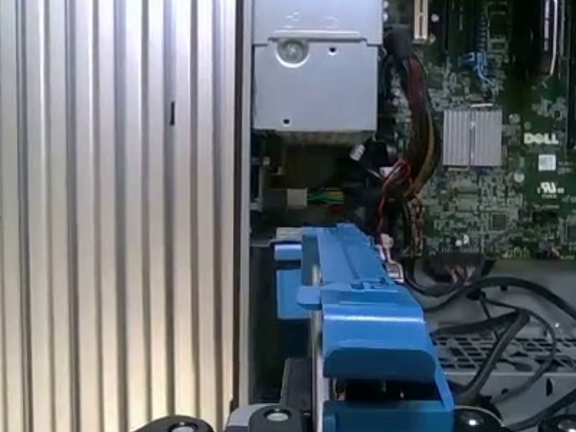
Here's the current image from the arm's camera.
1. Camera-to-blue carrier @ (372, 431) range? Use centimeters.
9.9 cm.
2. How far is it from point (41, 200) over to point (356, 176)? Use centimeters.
25.2 cm.
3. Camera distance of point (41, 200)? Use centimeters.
46.0 cm.
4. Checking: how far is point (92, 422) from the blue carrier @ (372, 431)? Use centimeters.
42.9 cm.
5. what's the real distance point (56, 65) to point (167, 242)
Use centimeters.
16.6 cm.
